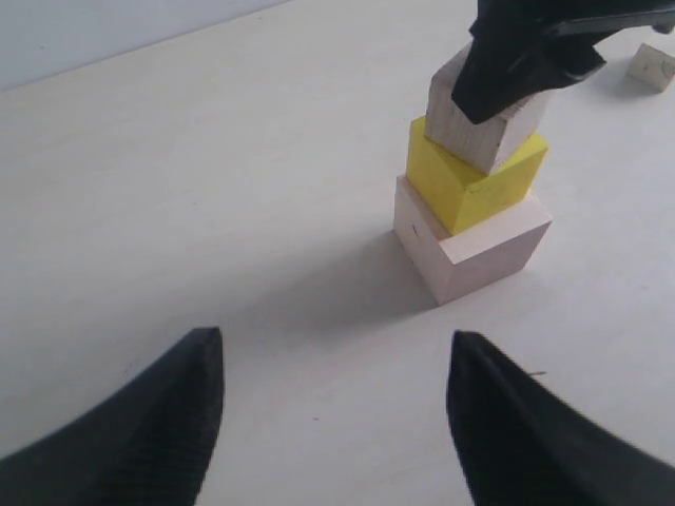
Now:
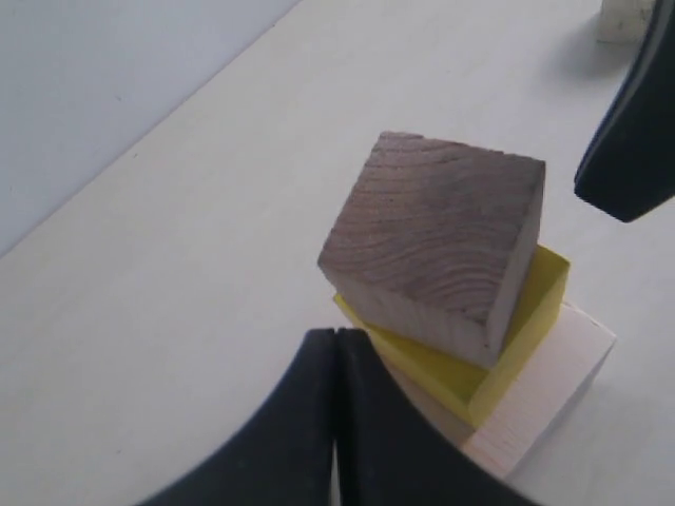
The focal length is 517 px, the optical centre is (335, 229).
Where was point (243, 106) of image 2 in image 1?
[356, 16]
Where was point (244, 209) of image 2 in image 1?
[332, 86]
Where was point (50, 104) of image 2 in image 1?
out of view
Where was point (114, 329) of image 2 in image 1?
[212, 128]
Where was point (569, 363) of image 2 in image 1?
[520, 221]
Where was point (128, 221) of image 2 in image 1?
[242, 61]
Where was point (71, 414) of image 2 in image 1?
[165, 169]
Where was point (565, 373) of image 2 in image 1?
[516, 225]
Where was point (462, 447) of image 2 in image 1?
[439, 242]
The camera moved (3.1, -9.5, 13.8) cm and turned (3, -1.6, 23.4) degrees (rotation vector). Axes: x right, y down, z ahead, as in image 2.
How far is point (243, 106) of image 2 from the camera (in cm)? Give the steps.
In image 1: (356, 16)
Lens distortion: small
Corrected for the turn = (356, 16) rotated by (-3, 1.6, -23.4) degrees = (290, 53)
Parallax in y = 53 - 106 = -53 px
Pixels from centre = 53 - 229 = -176 px
Depth = (focal length · move down - pixels from centre · move ahead) / parallax = (517 · (-9.5) - (-176) · 13.8) / (-53) = (-4911.5 - (-2428.8)) / (-53) = -2482.7 / (-53) = 46.8 cm
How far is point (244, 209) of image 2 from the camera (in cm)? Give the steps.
In image 1: (332, 86)
Lens distortion: small
Corrected for the turn = (332, 86) rotated by (-3, 1.6, -23.4) degrees = (296, 124)
Parallax in y = 124 - 209 = -85 px
Pixels from centre = 124 - 229 = -105 px
Depth = (focal length · move down - pixels from centre · move ahead) / parallax = (517 · (-9.5) - (-105) · 13.8) / (-85) = (-4911.5 - (-1449)) / (-85) = -3462.5 / (-85) = 40.7 cm
